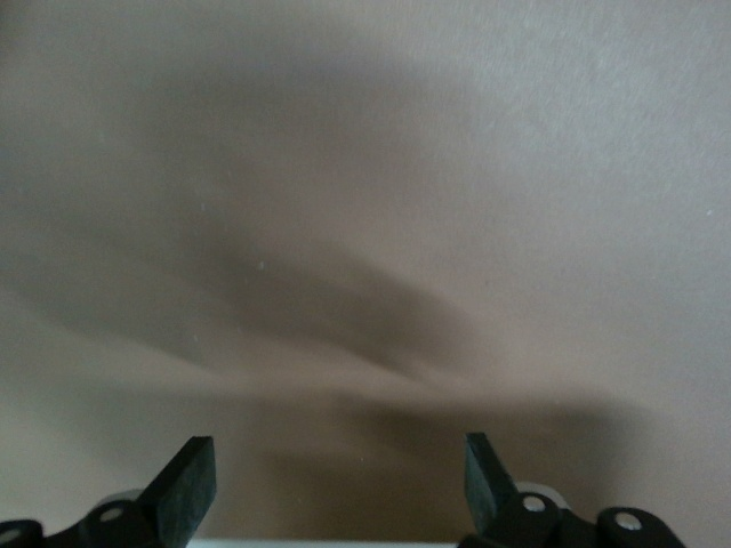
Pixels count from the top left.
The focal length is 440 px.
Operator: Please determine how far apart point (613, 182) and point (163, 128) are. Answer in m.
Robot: 0.168 m
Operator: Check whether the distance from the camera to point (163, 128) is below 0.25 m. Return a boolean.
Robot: True
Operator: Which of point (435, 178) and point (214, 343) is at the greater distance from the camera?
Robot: Point (214, 343)
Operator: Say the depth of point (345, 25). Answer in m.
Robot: 0.146 m
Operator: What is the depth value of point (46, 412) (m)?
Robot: 0.234 m
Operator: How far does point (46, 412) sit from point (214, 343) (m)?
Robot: 0.112 m
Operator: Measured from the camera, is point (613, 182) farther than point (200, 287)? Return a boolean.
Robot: False
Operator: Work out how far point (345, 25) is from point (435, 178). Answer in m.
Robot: 0.060 m
